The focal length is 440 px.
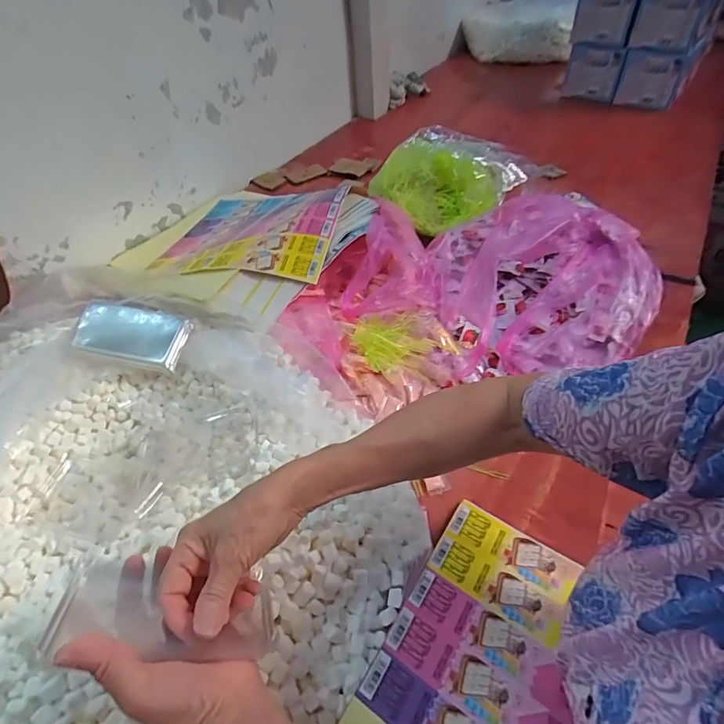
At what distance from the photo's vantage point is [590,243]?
66.2 centimetres

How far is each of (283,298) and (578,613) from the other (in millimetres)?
499

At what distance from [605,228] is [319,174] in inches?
26.66

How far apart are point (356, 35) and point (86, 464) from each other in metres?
1.33

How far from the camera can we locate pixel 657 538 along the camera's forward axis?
28.9 centimetres

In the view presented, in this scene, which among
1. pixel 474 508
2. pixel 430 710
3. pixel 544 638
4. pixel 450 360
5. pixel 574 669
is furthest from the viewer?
pixel 450 360

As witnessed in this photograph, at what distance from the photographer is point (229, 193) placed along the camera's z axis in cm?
101.7

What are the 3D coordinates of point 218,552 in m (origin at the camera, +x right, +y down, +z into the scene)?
(-0.097, 0.129, 0.296)

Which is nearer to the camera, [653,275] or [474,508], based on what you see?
[474,508]

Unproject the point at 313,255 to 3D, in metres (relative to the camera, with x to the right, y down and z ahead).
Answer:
(-0.072, -0.159, 0.653)

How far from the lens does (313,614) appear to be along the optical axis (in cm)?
37.9

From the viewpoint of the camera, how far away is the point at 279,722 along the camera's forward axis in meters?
0.27

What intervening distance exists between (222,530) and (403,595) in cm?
19.5

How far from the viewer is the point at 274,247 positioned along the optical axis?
666 millimetres

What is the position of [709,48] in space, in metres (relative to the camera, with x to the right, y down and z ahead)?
(1.050, -0.946, 1.326)

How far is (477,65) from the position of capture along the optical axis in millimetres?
1727

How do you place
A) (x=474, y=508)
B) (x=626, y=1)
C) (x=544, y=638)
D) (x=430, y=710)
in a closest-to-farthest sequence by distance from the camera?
1. (x=430, y=710)
2. (x=544, y=638)
3. (x=474, y=508)
4. (x=626, y=1)

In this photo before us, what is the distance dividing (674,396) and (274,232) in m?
0.59

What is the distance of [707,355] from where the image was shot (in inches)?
9.54

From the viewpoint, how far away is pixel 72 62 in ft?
2.21

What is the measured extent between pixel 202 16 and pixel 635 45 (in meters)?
1.12

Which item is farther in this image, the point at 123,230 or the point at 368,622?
the point at 123,230

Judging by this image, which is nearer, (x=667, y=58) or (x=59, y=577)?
(x=59, y=577)
